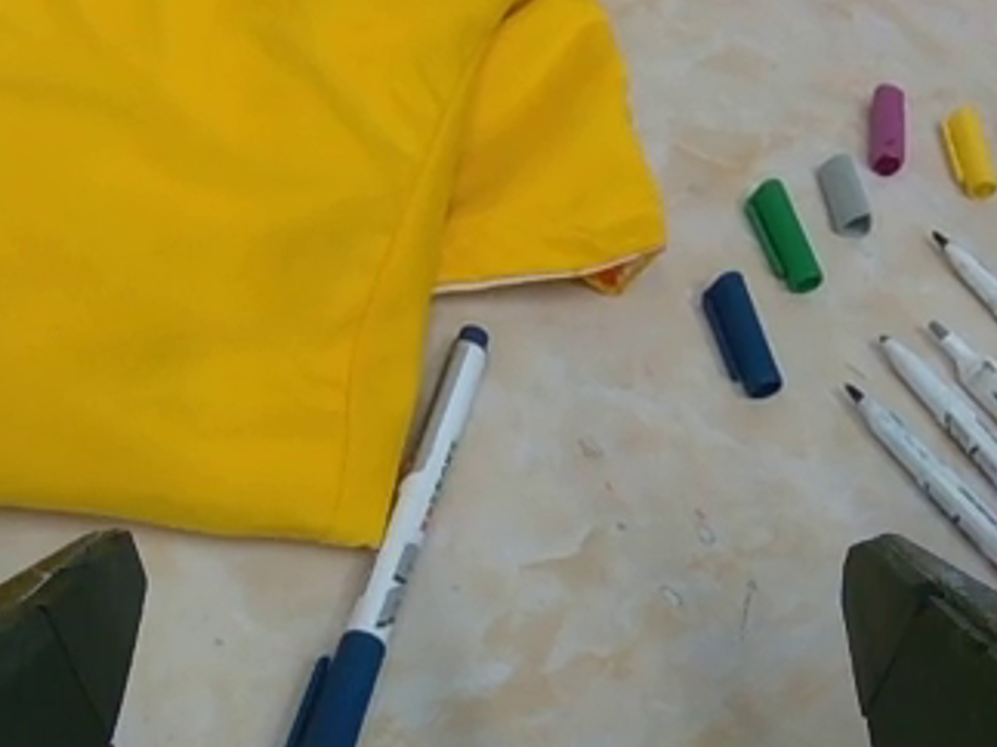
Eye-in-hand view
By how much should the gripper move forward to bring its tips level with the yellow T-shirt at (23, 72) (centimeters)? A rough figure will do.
15
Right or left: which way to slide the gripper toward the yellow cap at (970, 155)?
right
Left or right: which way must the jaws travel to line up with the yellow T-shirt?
left
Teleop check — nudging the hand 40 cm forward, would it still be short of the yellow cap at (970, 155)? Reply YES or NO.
NO
